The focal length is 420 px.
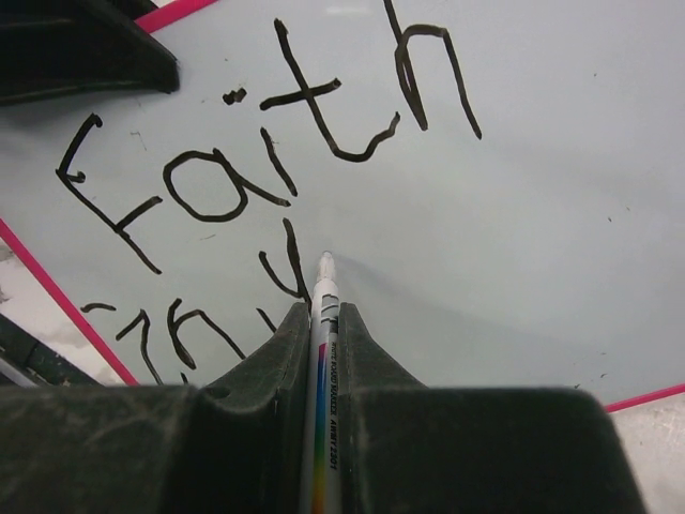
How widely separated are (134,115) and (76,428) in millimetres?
167

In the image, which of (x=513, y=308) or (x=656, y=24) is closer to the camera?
(x=656, y=24)

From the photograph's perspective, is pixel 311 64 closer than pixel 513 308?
Yes

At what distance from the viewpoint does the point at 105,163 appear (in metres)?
0.178

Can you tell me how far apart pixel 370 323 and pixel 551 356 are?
0.103 meters

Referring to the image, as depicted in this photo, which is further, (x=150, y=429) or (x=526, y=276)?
(x=526, y=276)

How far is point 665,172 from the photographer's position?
0.184m

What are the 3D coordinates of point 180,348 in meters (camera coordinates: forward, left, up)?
(0.224, 0.088, -0.048)

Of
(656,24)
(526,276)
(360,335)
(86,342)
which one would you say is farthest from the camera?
(86,342)

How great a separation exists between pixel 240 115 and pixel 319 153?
35 mm

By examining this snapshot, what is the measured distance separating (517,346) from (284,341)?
163 millimetres

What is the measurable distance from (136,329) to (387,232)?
0.140 m

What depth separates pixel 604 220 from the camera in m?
0.193

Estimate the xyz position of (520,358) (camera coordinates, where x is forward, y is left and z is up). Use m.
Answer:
(0.229, -0.096, -0.054)

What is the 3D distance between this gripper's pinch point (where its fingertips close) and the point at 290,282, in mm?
61

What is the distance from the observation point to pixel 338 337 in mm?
125

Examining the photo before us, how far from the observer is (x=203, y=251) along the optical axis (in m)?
0.198

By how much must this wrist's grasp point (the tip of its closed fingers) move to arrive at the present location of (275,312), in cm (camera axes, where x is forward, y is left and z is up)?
(6.5, 2.9, -0.7)

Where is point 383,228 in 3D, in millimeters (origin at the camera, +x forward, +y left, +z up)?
(193, -18, 14)

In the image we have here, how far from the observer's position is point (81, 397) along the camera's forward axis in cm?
3.4

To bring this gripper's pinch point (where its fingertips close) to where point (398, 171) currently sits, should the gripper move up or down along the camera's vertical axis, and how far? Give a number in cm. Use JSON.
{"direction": "up", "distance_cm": 5.7}

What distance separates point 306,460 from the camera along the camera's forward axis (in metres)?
0.093

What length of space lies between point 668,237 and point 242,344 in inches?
8.57

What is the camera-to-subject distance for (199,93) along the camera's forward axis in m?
0.165

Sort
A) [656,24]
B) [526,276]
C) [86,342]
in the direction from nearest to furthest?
[656,24]
[526,276]
[86,342]

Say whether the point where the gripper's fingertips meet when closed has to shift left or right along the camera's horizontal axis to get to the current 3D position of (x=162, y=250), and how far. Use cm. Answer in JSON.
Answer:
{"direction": "left", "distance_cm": 8.0}

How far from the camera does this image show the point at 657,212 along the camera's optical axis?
7.57 inches
